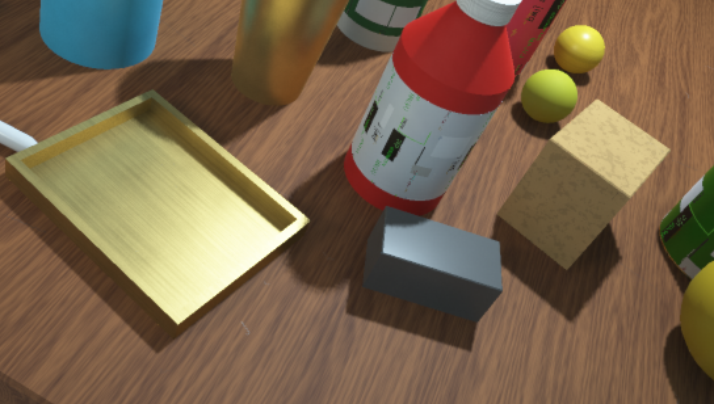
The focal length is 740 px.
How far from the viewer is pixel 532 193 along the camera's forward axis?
1.488 feet

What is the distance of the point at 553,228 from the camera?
456 millimetres

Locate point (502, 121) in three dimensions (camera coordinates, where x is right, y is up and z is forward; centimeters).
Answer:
(10.7, 6.0, 55.0)

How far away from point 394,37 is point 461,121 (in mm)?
181

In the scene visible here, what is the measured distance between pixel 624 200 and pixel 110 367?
0.284m

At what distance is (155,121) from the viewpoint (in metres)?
0.426

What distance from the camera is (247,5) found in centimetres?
43.0

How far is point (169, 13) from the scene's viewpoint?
50.5cm

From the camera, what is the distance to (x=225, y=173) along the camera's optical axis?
0.417m

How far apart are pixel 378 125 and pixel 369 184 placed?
0.040 metres

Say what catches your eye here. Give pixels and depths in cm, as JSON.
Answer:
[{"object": "ball", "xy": [549, 96], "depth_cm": 53.7}, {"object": "box", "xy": [582, 181], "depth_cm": 43.0}, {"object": "block", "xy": [433, 264], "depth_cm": 38.6}]

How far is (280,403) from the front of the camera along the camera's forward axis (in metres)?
0.339

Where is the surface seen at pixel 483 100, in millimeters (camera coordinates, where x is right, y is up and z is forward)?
(66, 53, 386)

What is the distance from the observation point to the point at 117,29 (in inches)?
16.80
